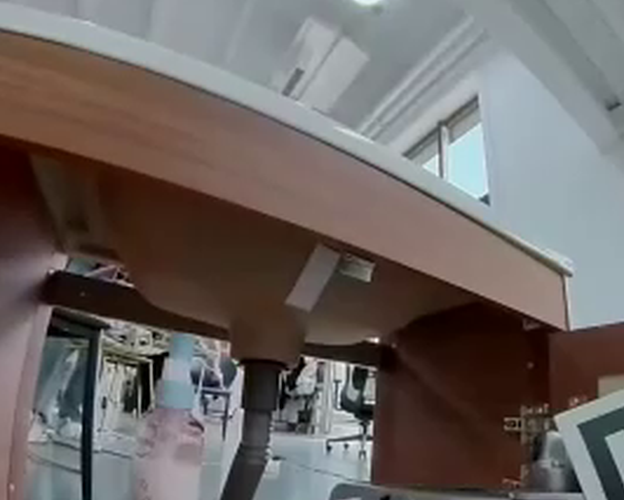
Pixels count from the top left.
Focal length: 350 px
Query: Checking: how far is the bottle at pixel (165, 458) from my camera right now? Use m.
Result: That's 0.191 metres.
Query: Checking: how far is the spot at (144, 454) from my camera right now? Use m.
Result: That's 0.194 metres.
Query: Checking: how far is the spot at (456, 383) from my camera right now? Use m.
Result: That's 0.452 metres.
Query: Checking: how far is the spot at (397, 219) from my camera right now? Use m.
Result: That's 0.255 metres.
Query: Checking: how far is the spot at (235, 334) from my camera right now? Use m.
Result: That's 0.349 metres.
